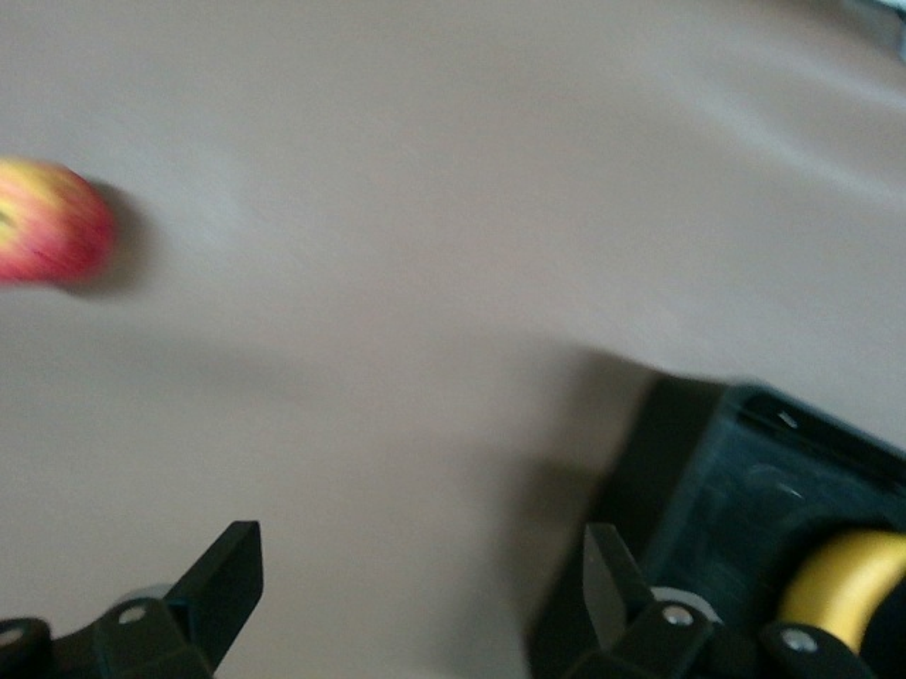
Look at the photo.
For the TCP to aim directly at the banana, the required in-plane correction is 267 mm to the right and 114 mm down.
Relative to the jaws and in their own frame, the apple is 192 mm to the left, 116 mm up and 119 mm forward.
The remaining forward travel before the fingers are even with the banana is 191 mm.
